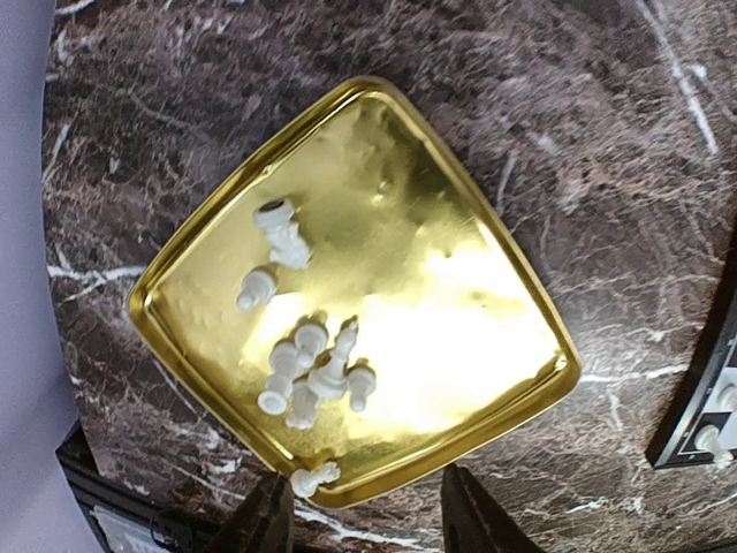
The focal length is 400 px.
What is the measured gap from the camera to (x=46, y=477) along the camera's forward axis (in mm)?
258

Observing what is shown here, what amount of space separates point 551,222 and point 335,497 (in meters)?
0.195

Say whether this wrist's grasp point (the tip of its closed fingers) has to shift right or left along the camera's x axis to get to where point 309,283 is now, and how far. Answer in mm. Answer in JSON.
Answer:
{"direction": "left", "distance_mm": 25}

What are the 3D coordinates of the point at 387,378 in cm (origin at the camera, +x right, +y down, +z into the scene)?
(1.4, 5.0, 19.2)

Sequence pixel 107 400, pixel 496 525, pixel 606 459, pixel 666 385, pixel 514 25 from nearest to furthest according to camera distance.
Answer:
pixel 496 525
pixel 514 25
pixel 666 385
pixel 606 459
pixel 107 400

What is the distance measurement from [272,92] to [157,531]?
0.346m

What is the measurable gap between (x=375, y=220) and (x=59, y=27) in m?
0.218

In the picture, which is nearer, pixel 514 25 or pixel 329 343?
pixel 514 25

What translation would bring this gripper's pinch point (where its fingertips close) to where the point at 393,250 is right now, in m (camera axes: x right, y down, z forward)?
(0.013, -0.066, 0.078)

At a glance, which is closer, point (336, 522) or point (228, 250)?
point (228, 250)

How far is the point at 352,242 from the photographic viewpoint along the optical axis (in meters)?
0.172

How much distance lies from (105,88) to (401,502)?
0.298 m

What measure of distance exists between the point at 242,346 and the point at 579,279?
0.170 m

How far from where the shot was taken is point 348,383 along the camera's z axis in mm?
189

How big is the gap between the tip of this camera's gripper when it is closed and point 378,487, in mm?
134

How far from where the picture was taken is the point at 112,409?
23.3 centimetres

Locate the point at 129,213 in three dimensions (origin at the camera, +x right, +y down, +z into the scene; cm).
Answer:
(-12.0, -3.3, 18.2)

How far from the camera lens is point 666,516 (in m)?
0.215

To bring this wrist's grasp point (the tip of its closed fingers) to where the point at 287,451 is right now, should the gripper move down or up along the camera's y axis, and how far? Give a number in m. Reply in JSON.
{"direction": "down", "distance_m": 0.048}

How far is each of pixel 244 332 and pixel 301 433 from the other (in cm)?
6.8

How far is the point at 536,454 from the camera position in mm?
202

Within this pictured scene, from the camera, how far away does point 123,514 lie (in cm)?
28.3

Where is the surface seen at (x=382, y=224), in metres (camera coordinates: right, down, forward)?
(0.010, -0.023, 0.167)

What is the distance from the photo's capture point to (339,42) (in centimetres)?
14.6

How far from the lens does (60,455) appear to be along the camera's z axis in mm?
271

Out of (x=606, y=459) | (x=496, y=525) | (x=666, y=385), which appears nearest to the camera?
(x=496, y=525)

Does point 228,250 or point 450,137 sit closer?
point 450,137
